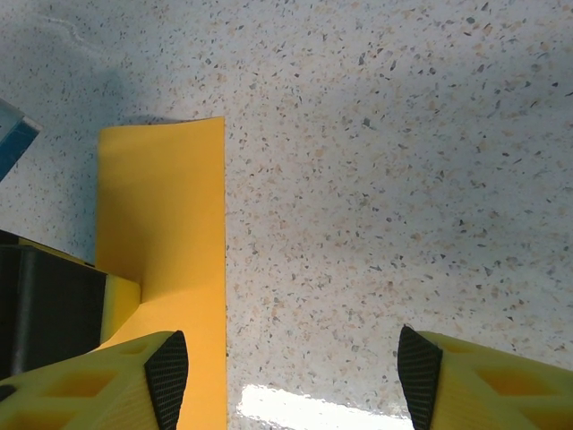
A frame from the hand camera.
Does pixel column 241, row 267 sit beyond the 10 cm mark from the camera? Yes
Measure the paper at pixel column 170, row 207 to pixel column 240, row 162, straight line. Approx. 5.8 cm
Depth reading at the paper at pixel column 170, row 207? Approx. 22.1 cm
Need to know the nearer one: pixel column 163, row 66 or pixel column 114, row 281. Pixel column 114, row 281
